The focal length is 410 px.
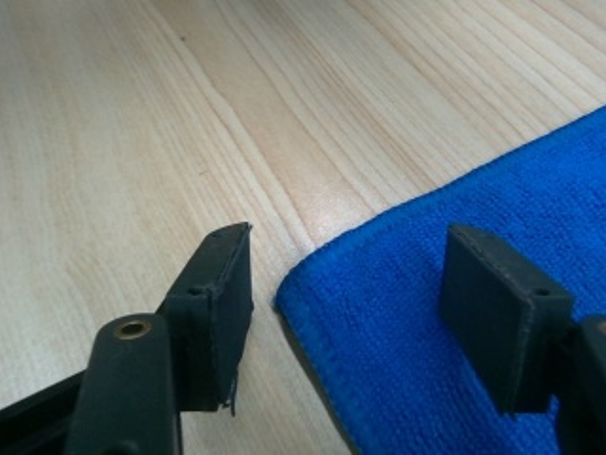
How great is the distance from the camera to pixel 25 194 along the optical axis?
13.6 cm

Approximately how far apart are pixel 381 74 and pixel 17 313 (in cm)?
14.1

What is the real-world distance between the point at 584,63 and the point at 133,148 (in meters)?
0.17

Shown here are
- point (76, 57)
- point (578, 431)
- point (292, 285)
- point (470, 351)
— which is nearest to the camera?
point (578, 431)

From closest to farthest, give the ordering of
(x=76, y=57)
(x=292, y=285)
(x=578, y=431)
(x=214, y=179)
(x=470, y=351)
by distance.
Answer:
(x=578, y=431) → (x=470, y=351) → (x=292, y=285) → (x=214, y=179) → (x=76, y=57)

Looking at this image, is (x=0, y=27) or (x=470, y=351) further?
(x=0, y=27)

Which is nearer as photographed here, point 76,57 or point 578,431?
point 578,431

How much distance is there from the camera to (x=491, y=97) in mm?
145

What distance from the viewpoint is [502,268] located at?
0.243 feet

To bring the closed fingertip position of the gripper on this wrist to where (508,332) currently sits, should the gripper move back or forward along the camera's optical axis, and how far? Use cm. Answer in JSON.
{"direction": "back", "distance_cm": 4.3}

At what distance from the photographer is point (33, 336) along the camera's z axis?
115 millimetres

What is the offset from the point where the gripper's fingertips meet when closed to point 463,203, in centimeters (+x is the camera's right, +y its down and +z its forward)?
(3.8, -1.4, 1.3)

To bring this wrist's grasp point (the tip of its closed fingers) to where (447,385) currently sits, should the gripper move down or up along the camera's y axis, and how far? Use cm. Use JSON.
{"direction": "down", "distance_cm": 3.3}

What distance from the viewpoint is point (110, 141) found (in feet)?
0.47

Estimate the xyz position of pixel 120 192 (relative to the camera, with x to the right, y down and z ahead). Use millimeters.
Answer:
(-59, -11, 134)

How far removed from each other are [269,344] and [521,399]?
62mm

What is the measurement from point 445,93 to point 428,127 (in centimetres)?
1.7

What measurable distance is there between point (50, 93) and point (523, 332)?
0.17 meters

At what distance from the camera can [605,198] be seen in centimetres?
12.4

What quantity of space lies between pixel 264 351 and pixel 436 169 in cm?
7.8

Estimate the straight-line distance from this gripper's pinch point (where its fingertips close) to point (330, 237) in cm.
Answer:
1.2

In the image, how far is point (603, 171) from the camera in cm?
12.8

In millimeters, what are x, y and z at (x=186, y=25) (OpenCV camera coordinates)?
(-48, -83, 169)

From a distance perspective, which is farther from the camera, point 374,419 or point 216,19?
point 216,19

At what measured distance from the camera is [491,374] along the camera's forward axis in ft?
0.24

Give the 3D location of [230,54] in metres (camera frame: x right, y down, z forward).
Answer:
(-0.028, -0.067, 0.160)

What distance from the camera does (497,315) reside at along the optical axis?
73 mm
